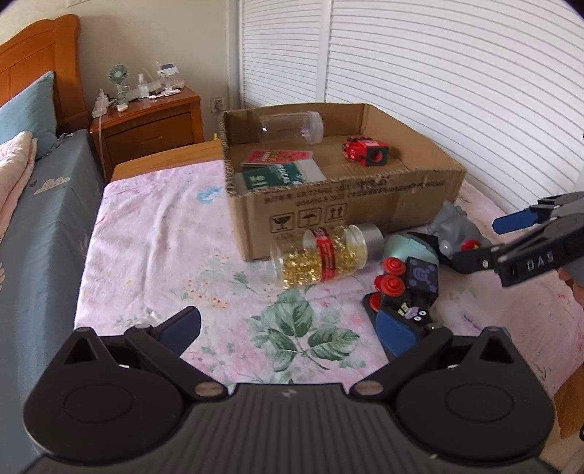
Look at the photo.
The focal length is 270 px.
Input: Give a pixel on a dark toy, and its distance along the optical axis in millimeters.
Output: (412, 291), 188 millimeters
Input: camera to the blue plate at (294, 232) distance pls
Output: Blue plate not visible
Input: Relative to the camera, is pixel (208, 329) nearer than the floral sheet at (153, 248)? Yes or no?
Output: Yes
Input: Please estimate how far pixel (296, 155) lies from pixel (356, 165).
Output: 83 millimeters
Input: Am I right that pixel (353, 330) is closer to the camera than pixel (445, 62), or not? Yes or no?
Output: Yes
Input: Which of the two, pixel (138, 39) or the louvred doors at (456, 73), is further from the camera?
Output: Pixel (138, 39)
